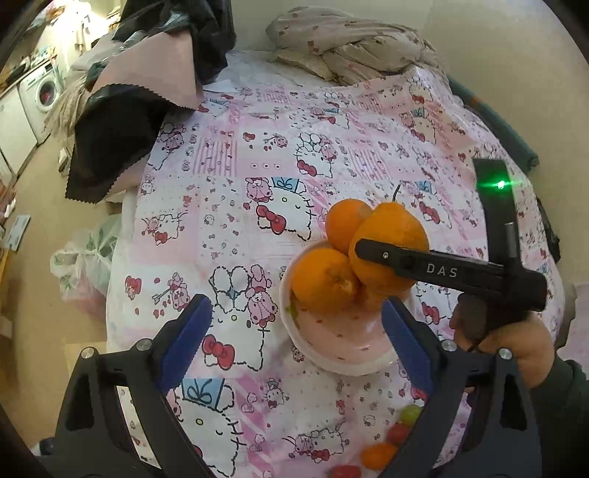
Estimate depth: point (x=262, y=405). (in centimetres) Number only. 20.3
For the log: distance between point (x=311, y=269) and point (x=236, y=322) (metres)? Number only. 0.112
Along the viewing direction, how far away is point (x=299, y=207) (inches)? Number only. 14.9
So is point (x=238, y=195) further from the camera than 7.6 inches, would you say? yep
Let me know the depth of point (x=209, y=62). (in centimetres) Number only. 47.1
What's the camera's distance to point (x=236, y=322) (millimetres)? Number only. 256
